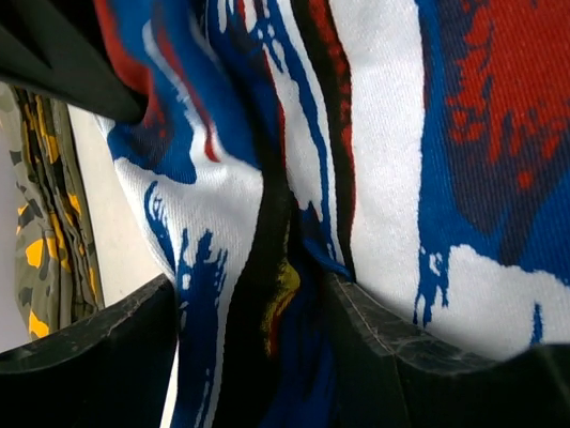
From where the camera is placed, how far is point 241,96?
149 mm

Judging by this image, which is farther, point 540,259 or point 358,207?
point 358,207

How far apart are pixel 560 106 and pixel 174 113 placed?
113 mm

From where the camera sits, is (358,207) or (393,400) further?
(358,207)

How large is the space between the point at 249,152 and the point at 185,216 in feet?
0.099

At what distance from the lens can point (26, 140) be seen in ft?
1.337

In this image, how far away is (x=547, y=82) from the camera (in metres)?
0.090

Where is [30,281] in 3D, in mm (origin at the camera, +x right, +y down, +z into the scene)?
(-312, 83, 496)

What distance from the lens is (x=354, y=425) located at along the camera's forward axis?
0.099 m

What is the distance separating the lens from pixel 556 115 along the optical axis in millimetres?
89

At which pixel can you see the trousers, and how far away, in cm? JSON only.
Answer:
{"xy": [416, 135], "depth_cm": 11.1}

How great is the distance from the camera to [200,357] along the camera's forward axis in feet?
0.421

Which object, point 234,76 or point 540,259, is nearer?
point 540,259

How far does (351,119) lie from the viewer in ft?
0.407

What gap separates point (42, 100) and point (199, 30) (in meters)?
0.344

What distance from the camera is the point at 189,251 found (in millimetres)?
129

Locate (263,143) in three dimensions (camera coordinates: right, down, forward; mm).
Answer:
(-7, -24, 145)

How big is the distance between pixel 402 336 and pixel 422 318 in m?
0.031
